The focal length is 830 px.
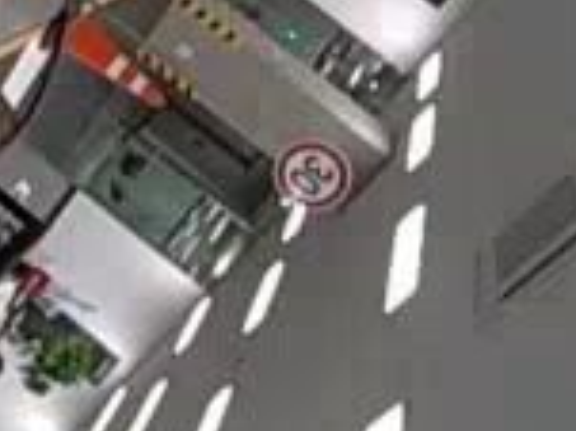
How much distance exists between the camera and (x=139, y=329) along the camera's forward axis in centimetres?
971.2

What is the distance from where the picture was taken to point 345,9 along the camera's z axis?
8823 millimetres

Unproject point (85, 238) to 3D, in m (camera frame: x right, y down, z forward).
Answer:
(-2.250, 0.270, 9.047)

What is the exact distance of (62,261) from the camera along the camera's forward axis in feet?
29.401

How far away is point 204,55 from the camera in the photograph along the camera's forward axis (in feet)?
24.970

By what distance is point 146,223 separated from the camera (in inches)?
363.65

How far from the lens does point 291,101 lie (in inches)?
308.41

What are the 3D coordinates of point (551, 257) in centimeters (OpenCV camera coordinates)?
(114.0, 17.6, 412.0)

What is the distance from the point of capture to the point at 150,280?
951.8 centimetres

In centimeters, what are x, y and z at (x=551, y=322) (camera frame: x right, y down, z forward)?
(103.7, 42.7, 377.8)

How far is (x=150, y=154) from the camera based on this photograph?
9053mm

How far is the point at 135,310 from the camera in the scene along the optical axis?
9.596 meters

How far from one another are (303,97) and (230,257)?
264.4cm
